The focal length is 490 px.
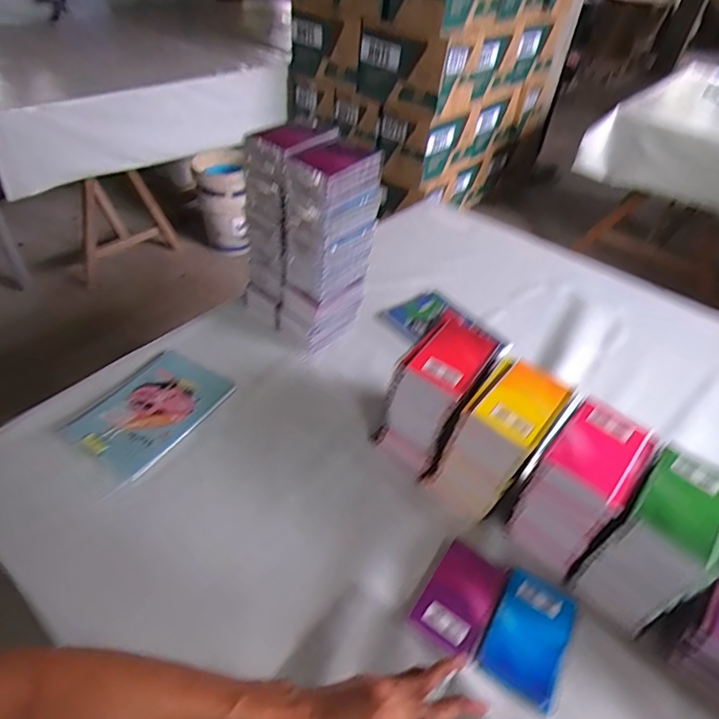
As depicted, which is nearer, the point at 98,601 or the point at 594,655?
the point at 594,655

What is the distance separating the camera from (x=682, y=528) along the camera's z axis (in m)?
0.517

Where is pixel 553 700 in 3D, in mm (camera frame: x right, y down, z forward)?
(218, 383, 549)

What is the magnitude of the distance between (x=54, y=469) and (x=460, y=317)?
30.25 inches

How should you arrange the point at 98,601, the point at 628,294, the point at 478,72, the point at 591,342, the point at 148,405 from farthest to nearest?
the point at 478,72
the point at 628,294
the point at 591,342
the point at 148,405
the point at 98,601

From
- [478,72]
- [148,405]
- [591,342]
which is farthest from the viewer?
[478,72]

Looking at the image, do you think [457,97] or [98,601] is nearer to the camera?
[98,601]

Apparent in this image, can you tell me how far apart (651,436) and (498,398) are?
0.187 meters

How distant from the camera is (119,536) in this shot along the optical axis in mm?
689

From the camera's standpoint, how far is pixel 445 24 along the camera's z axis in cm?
203.1

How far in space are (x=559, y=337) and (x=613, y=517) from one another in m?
0.553

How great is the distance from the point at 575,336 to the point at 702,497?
53.0 centimetres

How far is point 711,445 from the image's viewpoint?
848mm

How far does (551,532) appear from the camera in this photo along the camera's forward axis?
0.650m

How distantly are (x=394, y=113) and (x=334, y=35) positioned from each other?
0.454 m

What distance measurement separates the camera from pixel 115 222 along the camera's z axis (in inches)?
97.23

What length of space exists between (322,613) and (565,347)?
708mm

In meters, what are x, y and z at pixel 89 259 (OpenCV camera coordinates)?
(-1.400, -0.516, 2.529)

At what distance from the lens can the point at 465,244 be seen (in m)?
1.228

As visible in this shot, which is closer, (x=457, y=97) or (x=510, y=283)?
(x=510, y=283)

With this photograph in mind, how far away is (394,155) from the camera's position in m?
2.515

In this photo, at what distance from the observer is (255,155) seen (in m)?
0.773

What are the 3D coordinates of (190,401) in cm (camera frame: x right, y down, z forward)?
(-28.1, 6.9, 81.3)
